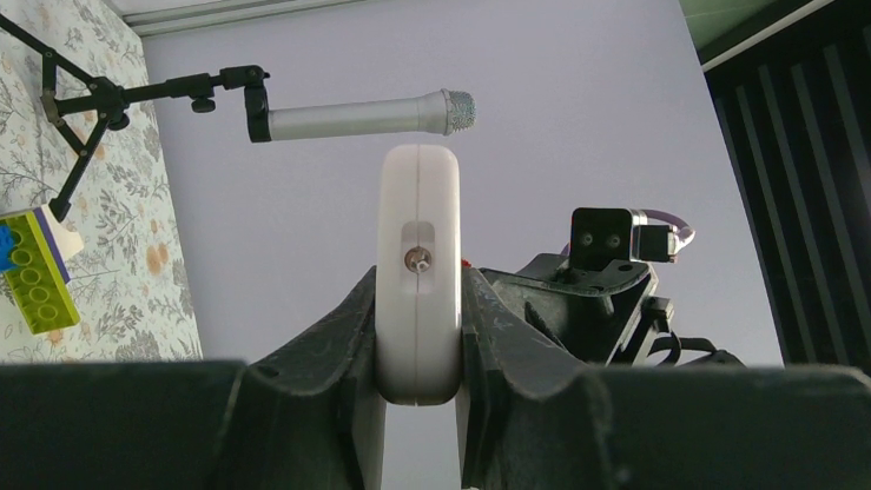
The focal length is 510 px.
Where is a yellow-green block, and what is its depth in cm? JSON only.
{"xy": [34, 278], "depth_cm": 38.6}
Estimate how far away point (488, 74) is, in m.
0.881
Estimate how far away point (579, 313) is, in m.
0.240
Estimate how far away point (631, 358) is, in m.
0.251
